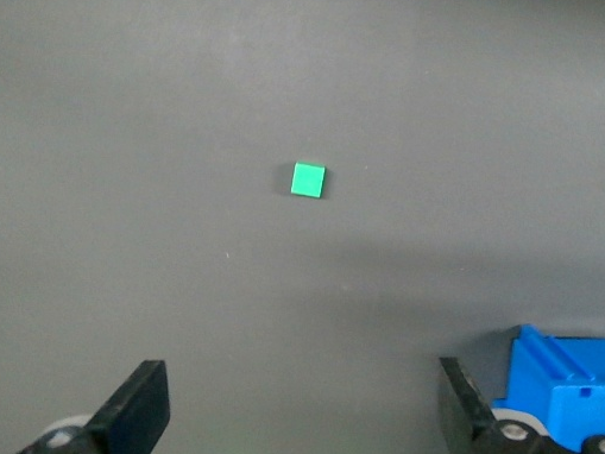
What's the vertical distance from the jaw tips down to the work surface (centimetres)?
The tips are 43.3 cm up.
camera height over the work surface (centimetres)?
It's 58.3 cm up.
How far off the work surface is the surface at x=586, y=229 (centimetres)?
Its height is 0.0 cm.
